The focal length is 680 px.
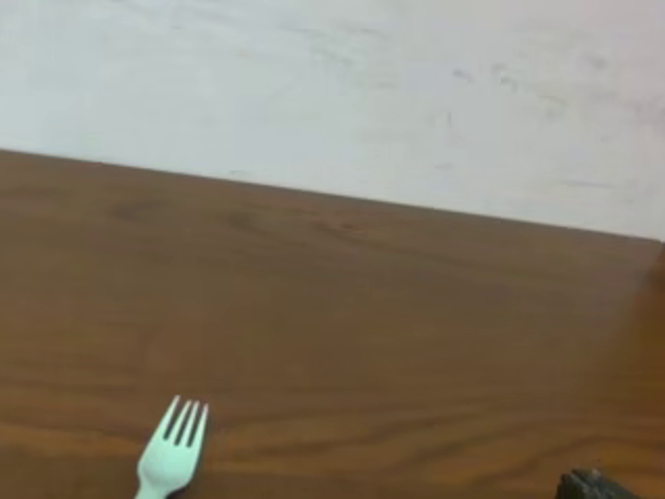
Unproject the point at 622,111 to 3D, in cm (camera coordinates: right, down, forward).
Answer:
(26.4, -12.8, 67.5)

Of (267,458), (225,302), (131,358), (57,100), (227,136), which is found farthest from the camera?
(227,136)

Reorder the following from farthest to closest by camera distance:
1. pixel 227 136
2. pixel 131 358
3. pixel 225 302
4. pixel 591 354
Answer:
pixel 227 136, pixel 591 354, pixel 225 302, pixel 131 358

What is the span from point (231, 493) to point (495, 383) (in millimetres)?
204

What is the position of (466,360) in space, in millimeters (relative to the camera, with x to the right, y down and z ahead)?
(86, 74, 462)

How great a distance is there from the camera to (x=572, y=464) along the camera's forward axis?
1.298 ft

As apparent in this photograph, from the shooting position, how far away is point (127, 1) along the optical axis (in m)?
0.532

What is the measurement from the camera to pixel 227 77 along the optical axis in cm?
58.0

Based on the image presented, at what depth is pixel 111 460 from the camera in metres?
0.304

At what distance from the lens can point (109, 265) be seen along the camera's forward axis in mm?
448

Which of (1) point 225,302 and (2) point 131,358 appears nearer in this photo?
(2) point 131,358

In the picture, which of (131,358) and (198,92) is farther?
(198,92)

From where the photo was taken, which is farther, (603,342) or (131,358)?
(603,342)

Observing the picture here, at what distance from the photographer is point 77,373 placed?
35.0cm

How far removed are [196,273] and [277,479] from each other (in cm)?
18.6

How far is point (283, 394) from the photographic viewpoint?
1.250 feet

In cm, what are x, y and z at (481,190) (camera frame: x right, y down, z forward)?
(14.0, -5.7, 68.5)

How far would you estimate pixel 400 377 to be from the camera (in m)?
0.425

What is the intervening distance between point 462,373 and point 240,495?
7.48 inches

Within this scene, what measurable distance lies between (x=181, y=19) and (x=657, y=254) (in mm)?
514

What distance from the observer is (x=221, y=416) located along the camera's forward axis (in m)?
0.352

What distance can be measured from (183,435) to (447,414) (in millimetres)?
159

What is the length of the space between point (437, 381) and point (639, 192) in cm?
39.9
